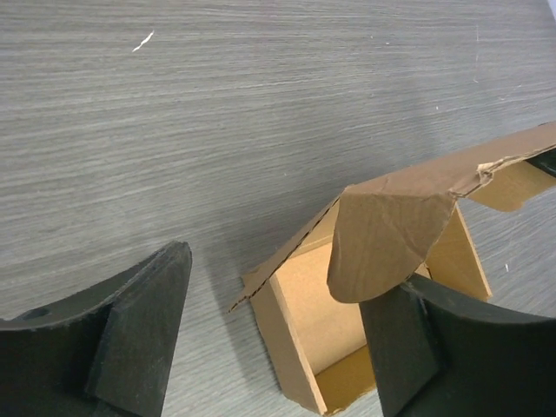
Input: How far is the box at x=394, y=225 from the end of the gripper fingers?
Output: 6.4cm.
